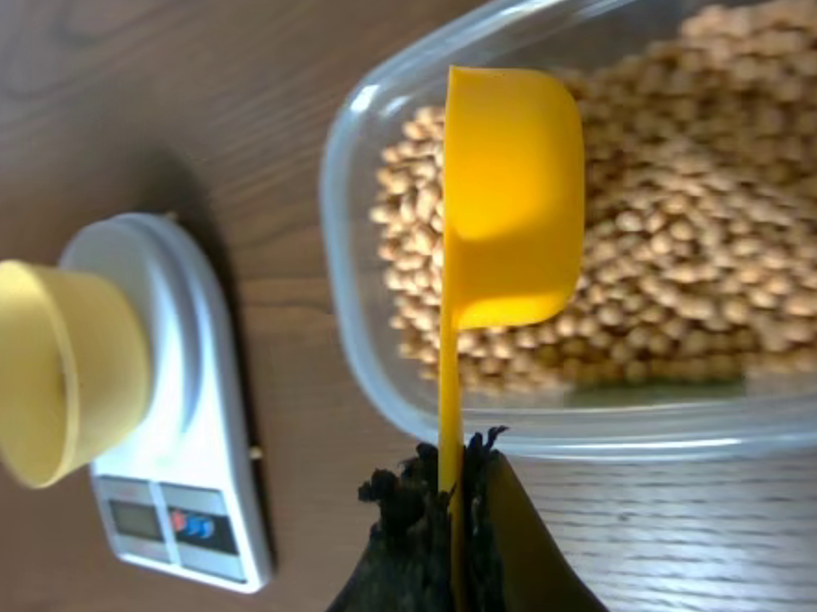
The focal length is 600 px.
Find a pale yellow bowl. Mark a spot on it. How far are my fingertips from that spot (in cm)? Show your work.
Where the fingertips would meet: at (438, 509), depth ≈ 9.5 cm
Pale yellow bowl: at (45, 348), depth ≈ 36.2 cm
Forward = object depth - fingertip depth = 36.2 - 9.5 = 26.7 cm
Right of the fingertips ≈ -24.0 cm
Down from the fingertips ≈ 0.1 cm
Straight-line distance = √(forward² + right² + down²) = √(26.7² + (-24.0)² + 0.1²) = 35.9 cm
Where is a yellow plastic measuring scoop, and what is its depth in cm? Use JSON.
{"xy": [512, 171], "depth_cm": 12.8}
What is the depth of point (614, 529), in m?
0.223
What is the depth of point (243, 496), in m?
0.323
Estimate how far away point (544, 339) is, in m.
0.178
